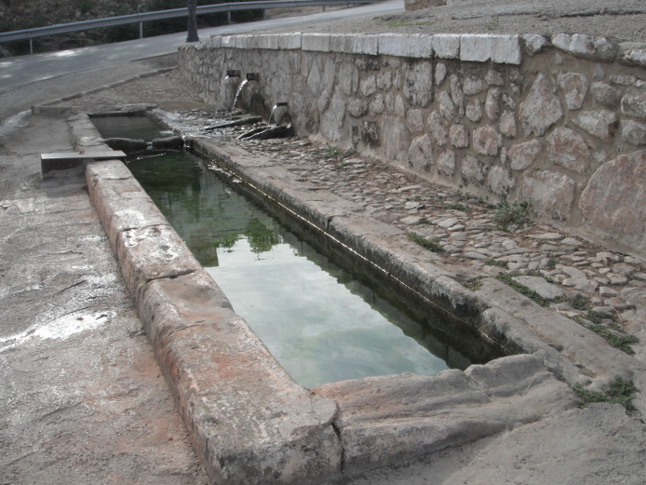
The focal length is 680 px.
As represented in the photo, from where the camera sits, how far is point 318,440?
1.99 m

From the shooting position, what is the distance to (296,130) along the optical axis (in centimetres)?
798

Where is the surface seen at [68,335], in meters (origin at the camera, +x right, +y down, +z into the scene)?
(-1.12, 0.41, 2.97)

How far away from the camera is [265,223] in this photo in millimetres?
5333

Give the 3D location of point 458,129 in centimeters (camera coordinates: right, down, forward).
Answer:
(99, -82, 501)

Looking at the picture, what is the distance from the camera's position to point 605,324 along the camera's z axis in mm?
2913

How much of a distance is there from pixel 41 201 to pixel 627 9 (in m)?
4.60

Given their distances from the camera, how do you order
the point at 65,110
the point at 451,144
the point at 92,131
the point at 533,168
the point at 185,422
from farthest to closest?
the point at 65,110
the point at 92,131
the point at 451,144
the point at 533,168
the point at 185,422

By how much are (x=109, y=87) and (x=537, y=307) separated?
11.0 meters

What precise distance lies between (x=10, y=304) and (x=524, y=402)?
242cm

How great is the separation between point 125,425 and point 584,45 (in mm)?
3100

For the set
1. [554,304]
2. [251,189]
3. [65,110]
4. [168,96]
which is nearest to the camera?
[554,304]

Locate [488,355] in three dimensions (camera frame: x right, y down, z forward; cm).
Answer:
(74, 50, 307)

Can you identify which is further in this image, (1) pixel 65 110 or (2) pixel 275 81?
(1) pixel 65 110

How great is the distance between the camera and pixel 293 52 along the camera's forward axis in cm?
797

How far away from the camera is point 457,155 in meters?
5.07

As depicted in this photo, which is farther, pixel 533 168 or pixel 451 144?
pixel 451 144

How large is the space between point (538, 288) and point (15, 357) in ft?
7.72

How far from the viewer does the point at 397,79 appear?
5.78m

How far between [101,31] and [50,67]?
20.5ft

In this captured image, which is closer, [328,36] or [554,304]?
[554,304]

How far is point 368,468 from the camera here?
6.73ft

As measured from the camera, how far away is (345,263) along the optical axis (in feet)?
14.1
